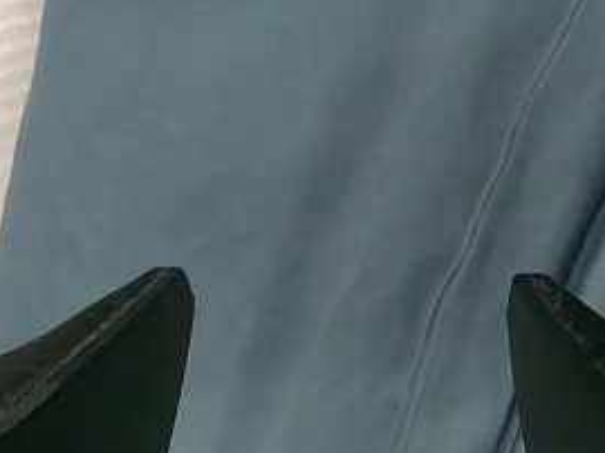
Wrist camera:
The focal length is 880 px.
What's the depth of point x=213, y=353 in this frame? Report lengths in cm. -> It's about 25.4 centimetres away.
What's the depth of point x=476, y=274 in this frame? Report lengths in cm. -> It's about 24.8 centimetres away.
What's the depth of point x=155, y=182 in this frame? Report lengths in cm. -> It's about 23.0 centimetres away.
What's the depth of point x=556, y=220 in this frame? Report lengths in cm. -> It's about 24.1 centimetres away.
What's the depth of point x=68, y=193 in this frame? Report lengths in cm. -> It's about 22.8 centimetres away.
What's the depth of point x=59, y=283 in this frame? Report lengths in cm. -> It's about 24.0 centimetres away.
